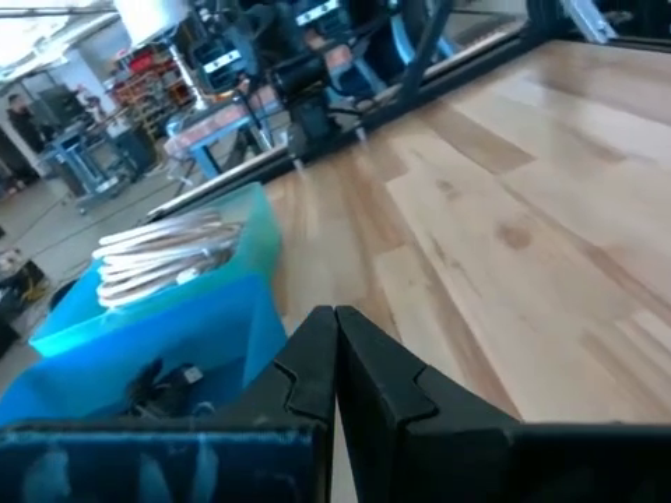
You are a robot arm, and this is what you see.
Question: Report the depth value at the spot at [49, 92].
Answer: The camera is 458.5 centimeters from the spot at [49, 92].

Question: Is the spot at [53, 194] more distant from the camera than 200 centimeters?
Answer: Yes.

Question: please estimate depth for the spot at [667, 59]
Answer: 50.2 centimeters from the camera.

